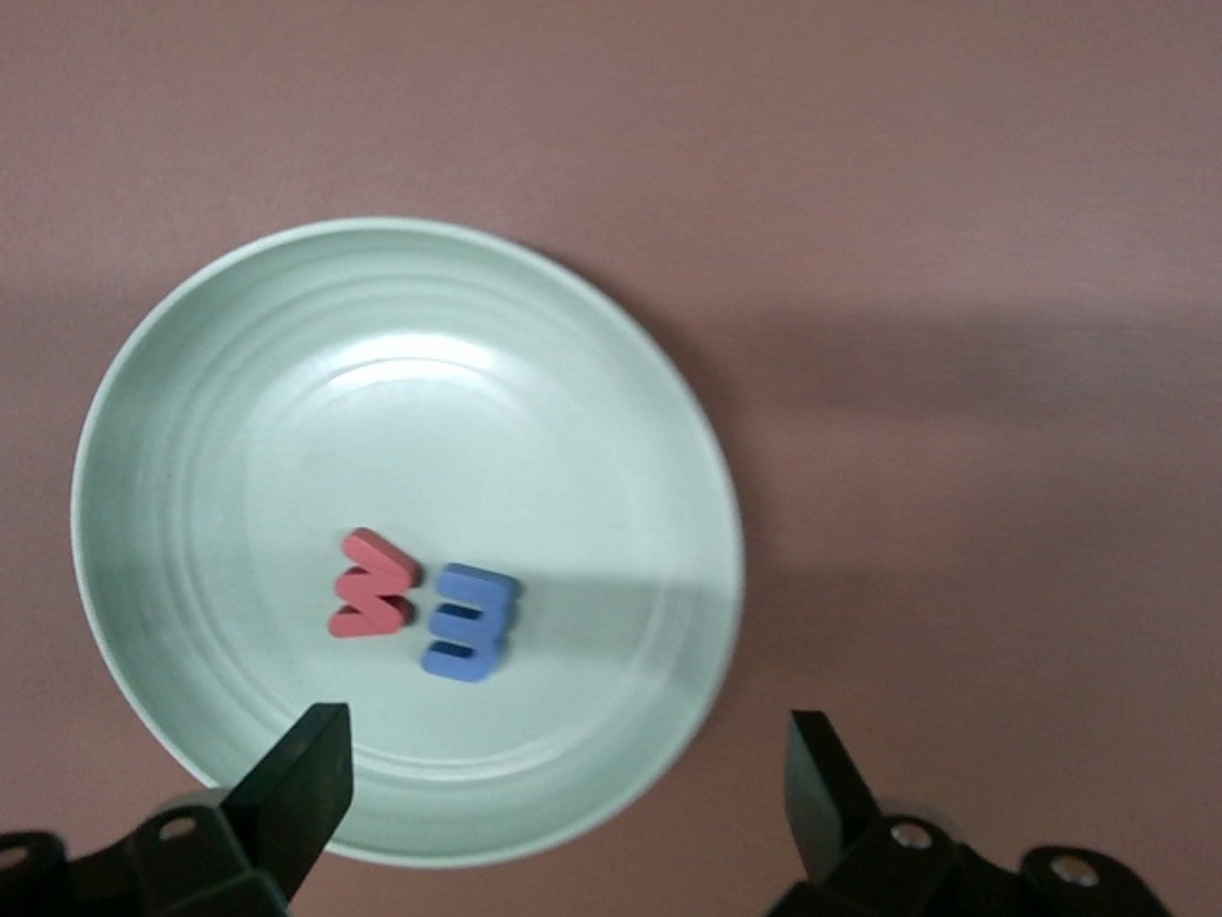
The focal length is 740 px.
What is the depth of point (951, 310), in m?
0.219
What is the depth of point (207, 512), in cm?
23.7
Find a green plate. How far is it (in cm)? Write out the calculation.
Location: (174, 402)
Opposite edges: (105, 376), (712, 702)
Apparent size = sqrt((712 - 105)^2 + (702 - 376)^2) = 689 px
True size ≈ 19.8 cm
Distance = focal length * true size / apparent size = 740 * 19.8 / 689 = 21.3 cm
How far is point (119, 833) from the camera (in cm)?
27.4
